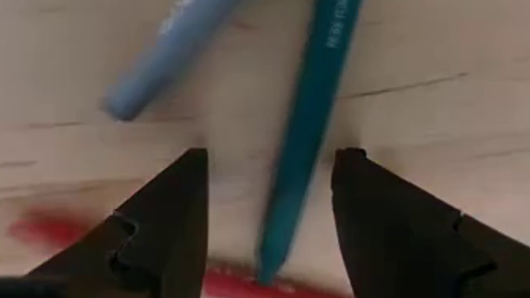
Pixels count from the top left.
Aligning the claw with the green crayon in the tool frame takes 0.7 centimeters to the right and 2.1 centimeters up.
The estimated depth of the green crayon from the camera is 9.8 centimeters.
